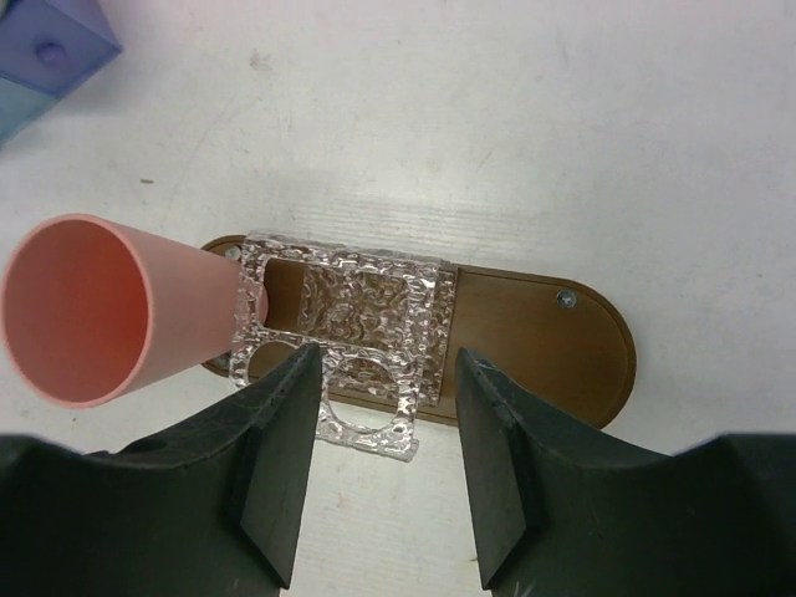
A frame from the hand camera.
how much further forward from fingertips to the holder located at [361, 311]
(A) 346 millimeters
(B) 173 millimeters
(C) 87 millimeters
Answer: C
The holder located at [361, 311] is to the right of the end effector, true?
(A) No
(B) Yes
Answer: A
